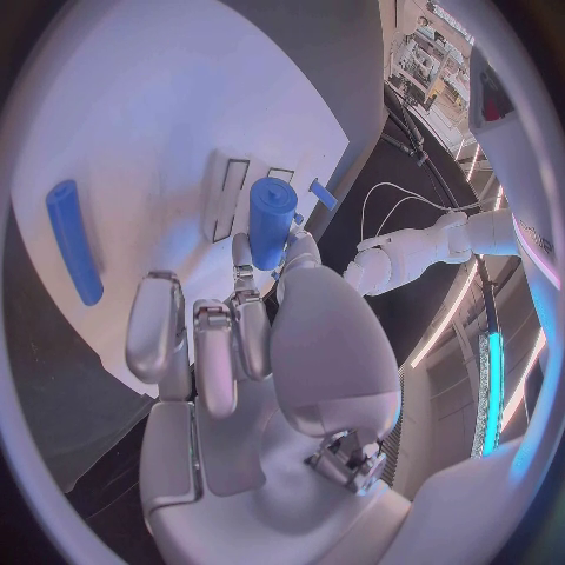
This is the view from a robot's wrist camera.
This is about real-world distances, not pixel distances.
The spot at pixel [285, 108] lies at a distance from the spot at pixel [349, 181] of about 0.507 metres.
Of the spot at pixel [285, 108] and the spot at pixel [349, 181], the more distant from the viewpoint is the spot at pixel [349, 181].
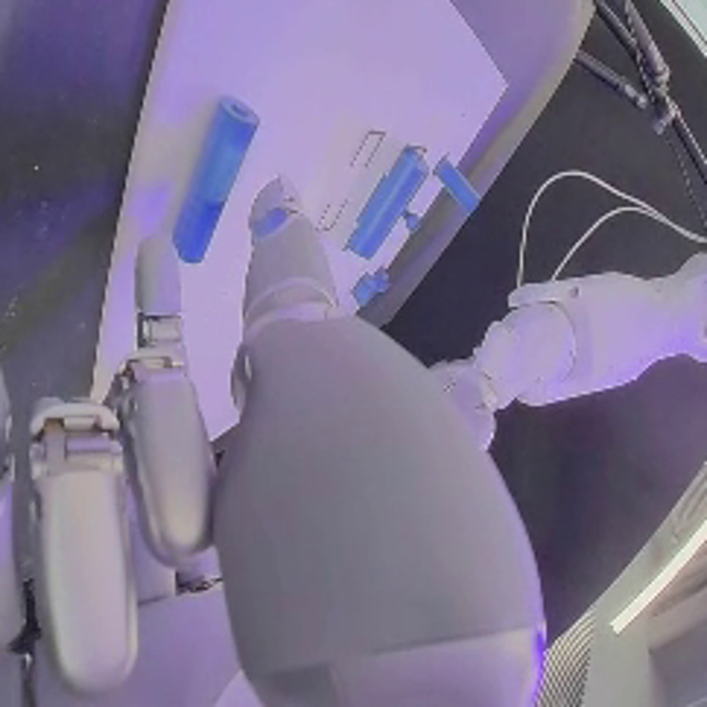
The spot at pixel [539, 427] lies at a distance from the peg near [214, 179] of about 1.105 metres.
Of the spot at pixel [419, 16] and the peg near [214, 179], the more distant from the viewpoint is the spot at pixel [419, 16].
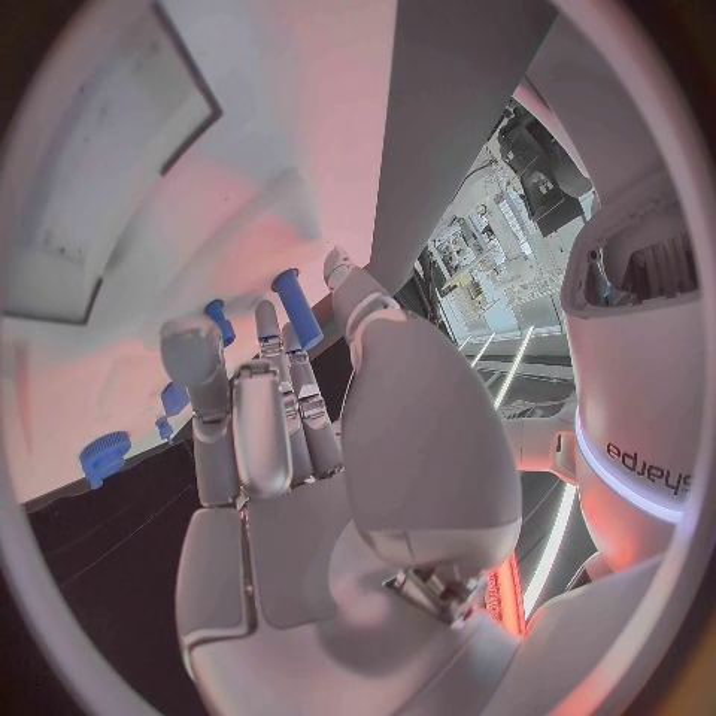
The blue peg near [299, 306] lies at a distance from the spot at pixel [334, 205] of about 0.056 metres.
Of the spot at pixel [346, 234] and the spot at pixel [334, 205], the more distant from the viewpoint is the spot at pixel [346, 234].
